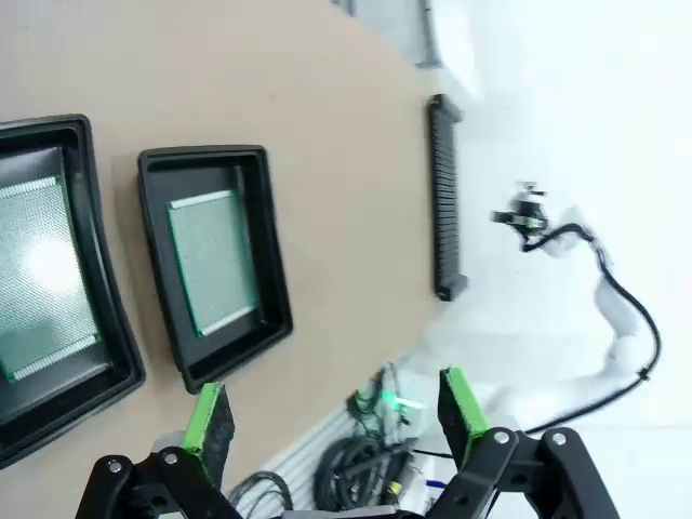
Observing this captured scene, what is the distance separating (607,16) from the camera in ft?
4.783

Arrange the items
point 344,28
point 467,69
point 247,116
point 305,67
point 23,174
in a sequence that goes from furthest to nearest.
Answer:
point 467,69, point 344,28, point 305,67, point 247,116, point 23,174

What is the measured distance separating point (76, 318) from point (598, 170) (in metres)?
2.089

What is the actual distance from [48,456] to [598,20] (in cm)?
251.1

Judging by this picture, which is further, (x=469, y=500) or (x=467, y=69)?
(x=467, y=69)

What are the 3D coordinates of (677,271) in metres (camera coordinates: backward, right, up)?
(-1.456, 1.678, -0.039)

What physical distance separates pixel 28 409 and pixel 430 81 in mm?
997

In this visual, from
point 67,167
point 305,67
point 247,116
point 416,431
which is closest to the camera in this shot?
point 67,167

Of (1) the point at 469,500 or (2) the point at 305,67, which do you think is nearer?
(1) the point at 469,500

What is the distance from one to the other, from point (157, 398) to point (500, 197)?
194.4 centimetres

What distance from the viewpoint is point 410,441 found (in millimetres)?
1109

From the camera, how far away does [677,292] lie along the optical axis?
1.459 m

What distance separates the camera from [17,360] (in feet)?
0.598

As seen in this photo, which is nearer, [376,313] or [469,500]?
[469,500]

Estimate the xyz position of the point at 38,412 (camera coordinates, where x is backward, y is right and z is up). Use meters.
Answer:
(-0.186, -0.200, -0.097)

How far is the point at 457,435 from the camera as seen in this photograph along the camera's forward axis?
11.0 centimetres

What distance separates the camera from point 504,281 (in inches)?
76.45

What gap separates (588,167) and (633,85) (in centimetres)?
53.9

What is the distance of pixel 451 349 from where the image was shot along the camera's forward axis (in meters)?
2.124

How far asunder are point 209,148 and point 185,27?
12.7cm

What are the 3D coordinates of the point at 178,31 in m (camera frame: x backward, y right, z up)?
(-0.286, -0.148, 0.208)

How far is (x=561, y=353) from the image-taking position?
1.807 metres

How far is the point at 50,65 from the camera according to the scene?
0.626ft
